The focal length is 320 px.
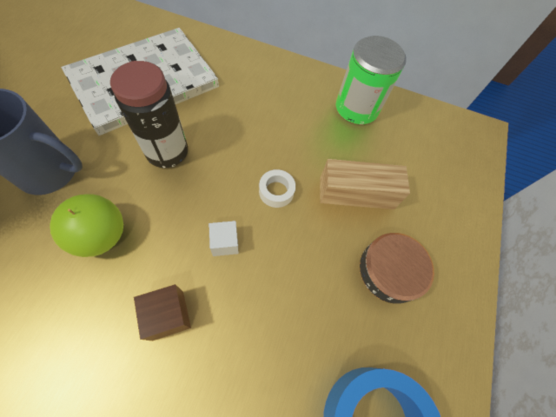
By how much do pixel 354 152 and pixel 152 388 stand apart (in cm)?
41.0

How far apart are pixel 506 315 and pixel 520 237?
15.9cm

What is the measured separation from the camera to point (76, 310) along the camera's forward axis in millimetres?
369

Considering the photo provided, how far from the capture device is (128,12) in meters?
0.589

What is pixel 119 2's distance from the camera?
1.965 ft

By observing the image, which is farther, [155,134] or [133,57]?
[133,57]

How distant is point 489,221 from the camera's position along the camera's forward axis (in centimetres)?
46.0

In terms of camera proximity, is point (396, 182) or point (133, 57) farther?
point (133, 57)

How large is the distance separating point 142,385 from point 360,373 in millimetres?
235

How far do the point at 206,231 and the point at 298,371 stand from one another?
0.204m

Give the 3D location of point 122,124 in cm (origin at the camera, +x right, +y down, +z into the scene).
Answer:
(-23.6, -12.7, 47.9)

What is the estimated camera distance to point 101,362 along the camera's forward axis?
34.9cm

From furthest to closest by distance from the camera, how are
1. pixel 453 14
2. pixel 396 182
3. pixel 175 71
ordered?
pixel 453 14, pixel 175 71, pixel 396 182

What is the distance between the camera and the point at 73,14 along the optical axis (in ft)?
1.889

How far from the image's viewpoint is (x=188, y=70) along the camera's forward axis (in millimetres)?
515

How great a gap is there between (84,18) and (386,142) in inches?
22.79

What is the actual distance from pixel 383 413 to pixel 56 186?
0.492 m

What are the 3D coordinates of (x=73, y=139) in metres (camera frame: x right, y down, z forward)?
(-0.301, -0.102, 0.465)

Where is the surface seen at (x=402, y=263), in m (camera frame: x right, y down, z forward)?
(0.152, 0.067, 0.386)

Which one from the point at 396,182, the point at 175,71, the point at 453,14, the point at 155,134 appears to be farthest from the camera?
the point at 453,14

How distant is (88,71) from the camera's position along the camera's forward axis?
1.635 ft

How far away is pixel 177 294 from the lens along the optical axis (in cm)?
34.4

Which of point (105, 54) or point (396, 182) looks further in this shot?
point (105, 54)
